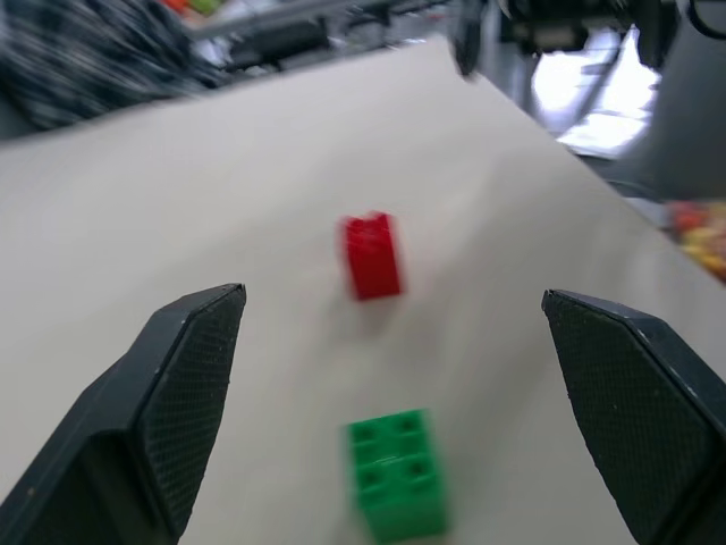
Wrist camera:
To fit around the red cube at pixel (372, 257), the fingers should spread 3 cm.
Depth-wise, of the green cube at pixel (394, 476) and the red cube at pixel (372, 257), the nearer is the green cube.
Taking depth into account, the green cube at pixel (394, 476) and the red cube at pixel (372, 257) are 13 cm apart.
